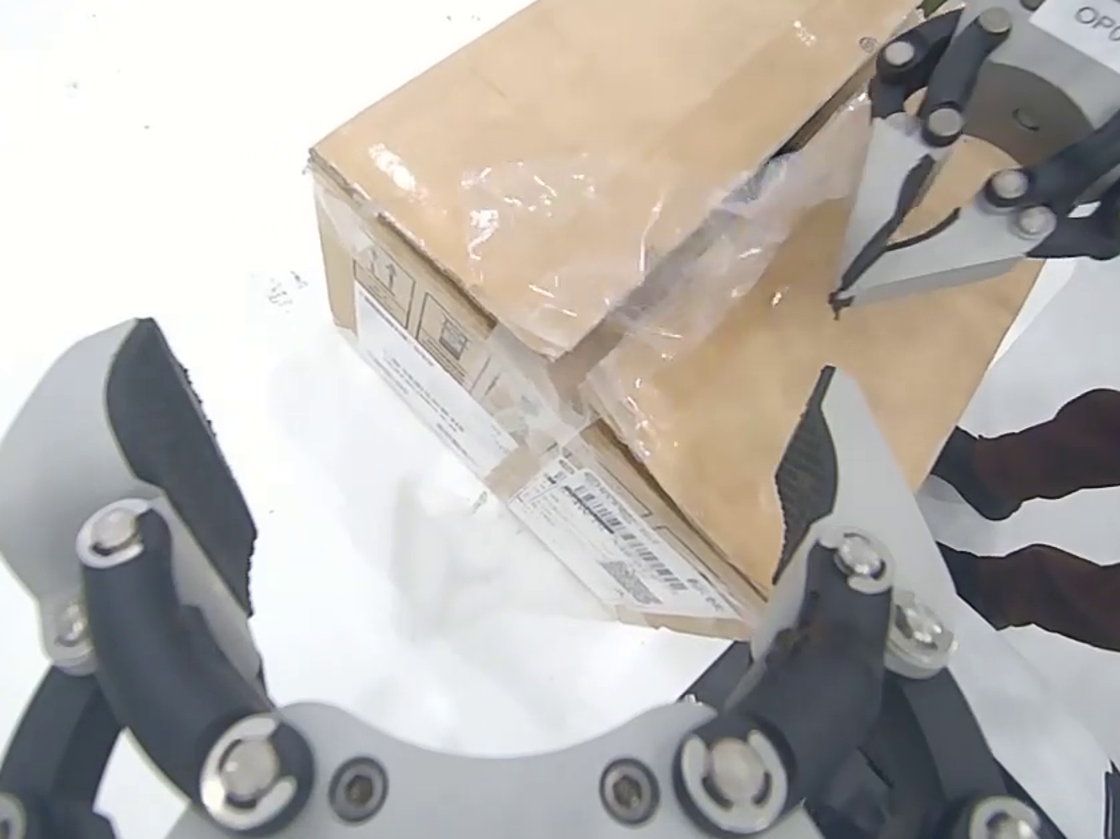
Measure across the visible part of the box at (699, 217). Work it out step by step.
Physical size ≈ 24.0 cm
Opposite edges: (518, 14), (924, 471)
Size in pixels = √((924 - 518)² + (471 - 14)²) = 611 px
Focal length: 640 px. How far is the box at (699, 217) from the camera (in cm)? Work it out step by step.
Depth = focal length × physical size / size in pixels = 640 × 24.0 / 611 = 25.1 cm
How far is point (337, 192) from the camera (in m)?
0.23
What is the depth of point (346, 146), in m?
0.23
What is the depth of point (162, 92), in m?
0.41
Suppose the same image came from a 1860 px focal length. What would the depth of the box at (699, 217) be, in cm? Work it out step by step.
Depth = focal length × physical size / size in pixels = 1860 × 24.0 / 611 = 73.1 cm
